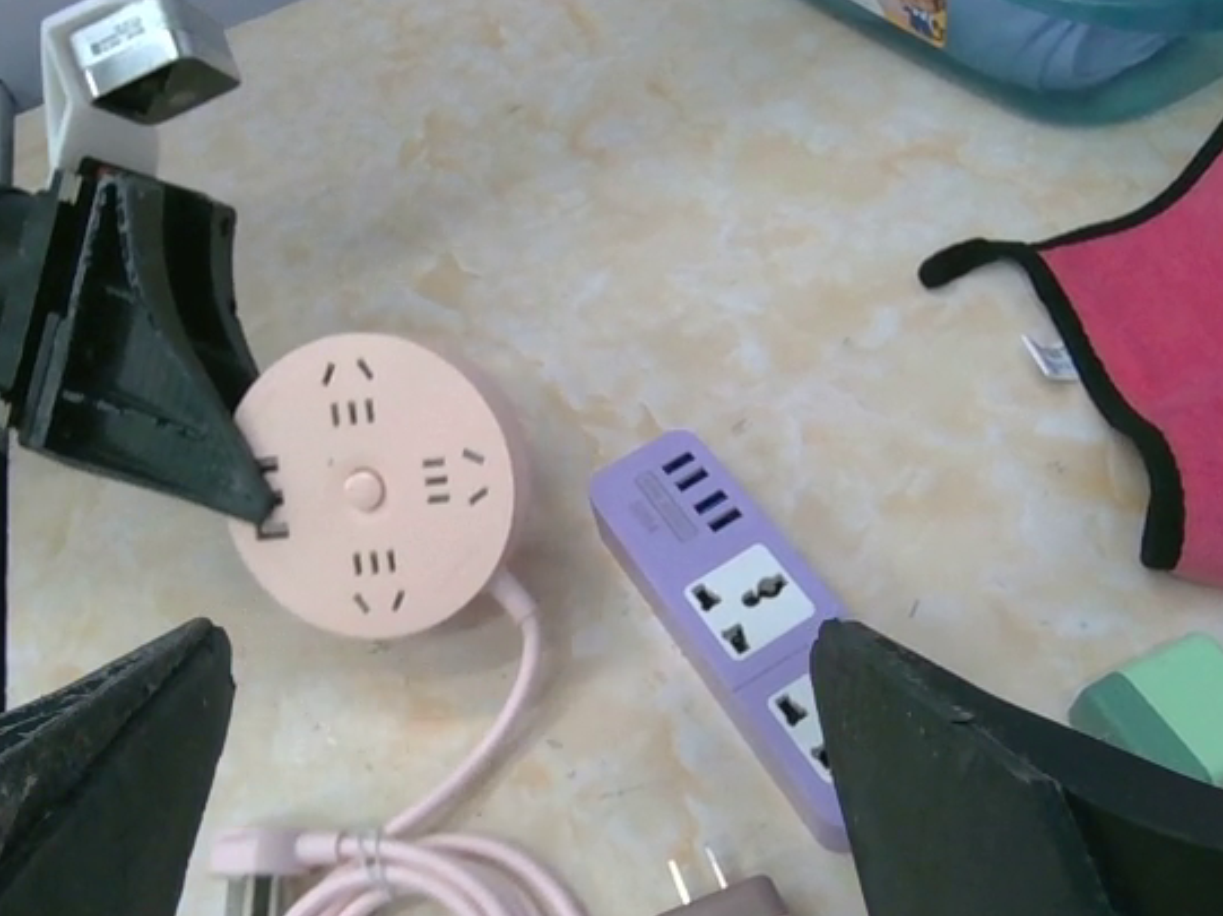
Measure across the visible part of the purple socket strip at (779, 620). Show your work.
Actual size ≈ 5.1 cm
Edges: (702, 675), (823, 589)
Apparent size = √((823 − 702)² + (675 − 589)²) = 148 px
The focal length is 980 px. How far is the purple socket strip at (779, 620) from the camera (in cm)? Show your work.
Depth = focal length × actual size ÷ apparent size = 980 × 5.1 ÷ 148 = 33.8 cm
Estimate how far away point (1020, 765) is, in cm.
8.9
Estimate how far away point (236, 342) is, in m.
0.375
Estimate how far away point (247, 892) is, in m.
0.347
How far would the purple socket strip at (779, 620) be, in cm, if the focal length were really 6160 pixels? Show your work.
Depth = focal length × actual size ÷ apparent size = 6160 × 5.1 ÷ 148 = 212.3 cm
